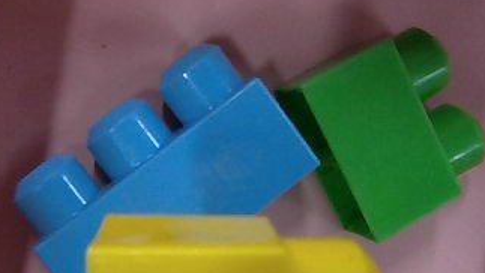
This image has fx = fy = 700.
- the green block at pixel 395,158 width (mm): 55
- depth to the green block at pixel 395,158 (mm): 247
- viewer distance to the blue block at pixel 237,152 (mm): 238
